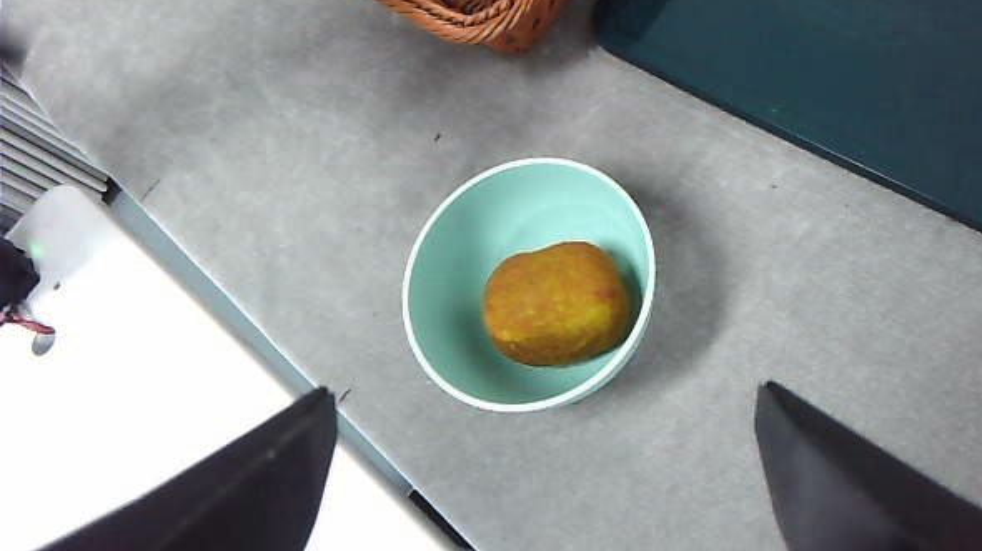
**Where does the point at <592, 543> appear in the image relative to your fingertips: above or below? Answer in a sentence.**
The point at <592, 543> appears below the fingertips in the image.

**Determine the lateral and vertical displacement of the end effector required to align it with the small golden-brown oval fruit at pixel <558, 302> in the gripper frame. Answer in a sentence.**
The gripper should go 0.5 cm to the right and 8.0 cm down.

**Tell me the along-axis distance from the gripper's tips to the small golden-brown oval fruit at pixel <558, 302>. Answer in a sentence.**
In the gripper's forward direction, the gap from the tips to the small golden-brown oval fruit at pixel <558, 302> measures 19.7 cm.

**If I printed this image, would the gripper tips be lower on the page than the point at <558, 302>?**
Yes.

